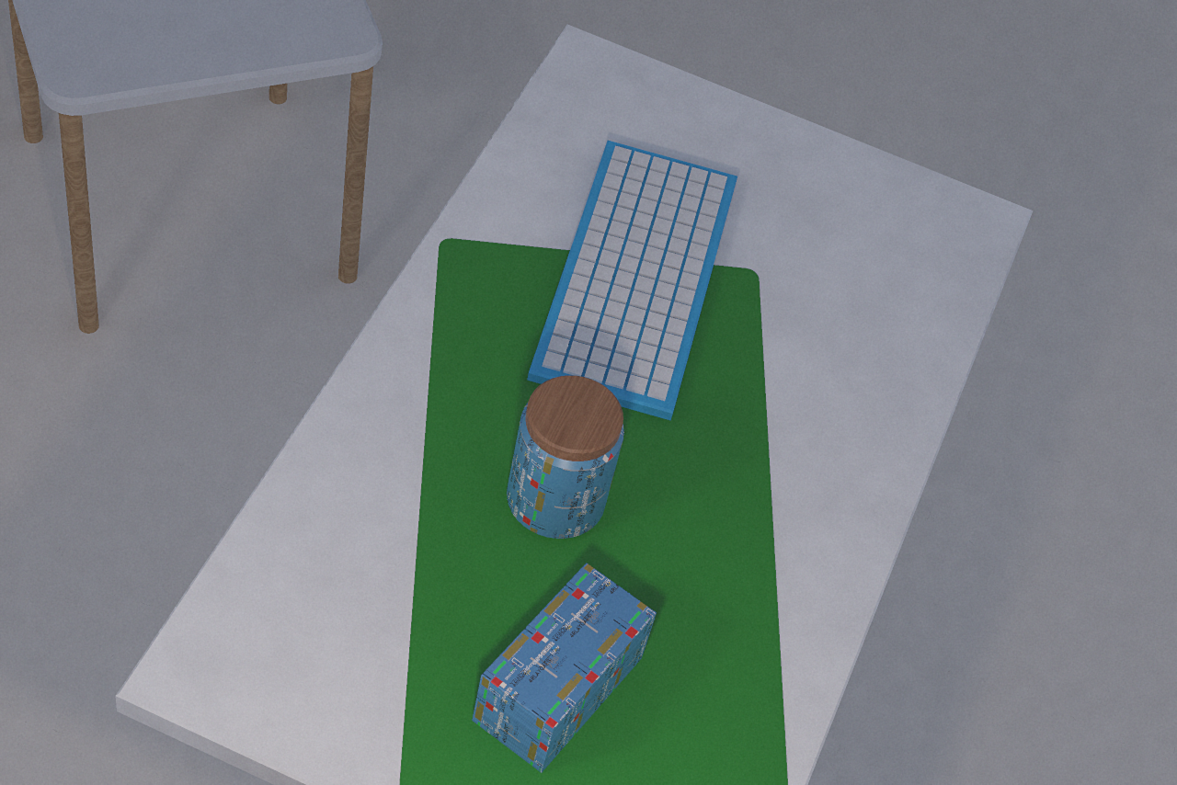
[request] Between the keyboard at (636, 278) and the box at (563, 666), what's the distance? Answer in a sentence.
[reply] Between the keyboard at (636, 278) and the box at (563, 666), the distance is 1.5 ft.
[request] Between the point at (634, 180) and the jar at (565, 457), what's the distance? Answer in a sentence.
[reply] Between the point at (634, 180) and the jar at (565, 457), the distance is 1.4 ft.
[request] Between the point at (704, 72) and the point at (610, 516), what's the distance? Answer in a sentence.
[reply] Between the point at (704, 72) and the point at (610, 516), the distance is 5.8 ft.
[request] Between the point at (535, 380) and the point at (630, 164), what's the distance? Answer in a sentence.
[reply] Between the point at (535, 380) and the point at (630, 164), the distance is 0.9 ft.
[request] Between the point at (533, 709) and the point at (565, 269), what's the distance? Answer in a sentence.
[reply] Between the point at (533, 709) and the point at (565, 269), the distance is 1.6 ft.
[request] what depth is the jar at (565, 457) at
Tell me briefly.
[reply] The jar at (565, 457) is at a depth of 5.1 ft.
[request] Please tell me the depth of the keyboard at (636, 278) as seen from the camera. Tell me briefly.
[reply] The camera depth at the keyboard at (636, 278) is 5.9 ft.
